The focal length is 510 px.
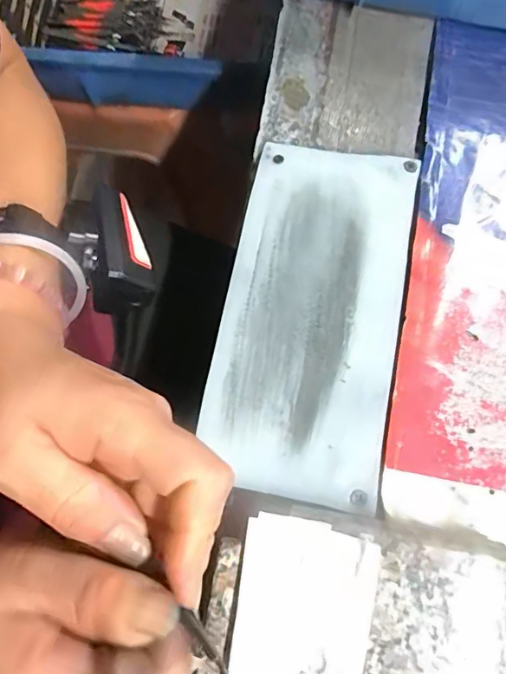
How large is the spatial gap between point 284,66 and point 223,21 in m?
0.32

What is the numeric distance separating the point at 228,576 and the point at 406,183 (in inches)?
9.09

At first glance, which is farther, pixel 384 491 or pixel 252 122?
pixel 252 122

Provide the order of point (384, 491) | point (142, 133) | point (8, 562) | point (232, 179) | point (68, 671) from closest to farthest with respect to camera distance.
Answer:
1. point (68, 671)
2. point (8, 562)
3. point (384, 491)
4. point (142, 133)
5. point (232, 179)

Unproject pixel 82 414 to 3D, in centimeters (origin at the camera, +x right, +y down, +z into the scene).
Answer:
(-5.9, 2.7, 17.6)

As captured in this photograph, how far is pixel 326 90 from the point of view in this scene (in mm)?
322

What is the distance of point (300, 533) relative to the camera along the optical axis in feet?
0.75

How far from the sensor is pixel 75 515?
6.80 inches

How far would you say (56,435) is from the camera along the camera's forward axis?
0.18m

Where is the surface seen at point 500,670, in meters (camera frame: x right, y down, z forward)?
(0.105, 0.141, 0.216)

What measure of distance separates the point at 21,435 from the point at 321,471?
14.3 cm

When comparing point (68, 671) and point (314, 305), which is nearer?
point (68, 671)

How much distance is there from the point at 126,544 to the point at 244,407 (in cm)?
10.0

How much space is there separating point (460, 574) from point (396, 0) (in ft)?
1.10

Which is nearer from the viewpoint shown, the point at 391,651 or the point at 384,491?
the point at 391,651

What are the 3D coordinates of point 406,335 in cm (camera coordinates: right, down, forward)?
(8.3, -0.1, 27.5)

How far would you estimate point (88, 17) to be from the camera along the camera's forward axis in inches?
21.35

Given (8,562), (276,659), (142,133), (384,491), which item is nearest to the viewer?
(8,562)

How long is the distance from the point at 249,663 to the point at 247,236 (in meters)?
0.21

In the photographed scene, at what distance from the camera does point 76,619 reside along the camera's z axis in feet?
0.53

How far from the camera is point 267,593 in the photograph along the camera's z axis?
0.22 metres

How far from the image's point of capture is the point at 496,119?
12.39 inches

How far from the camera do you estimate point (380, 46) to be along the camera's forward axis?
333mm
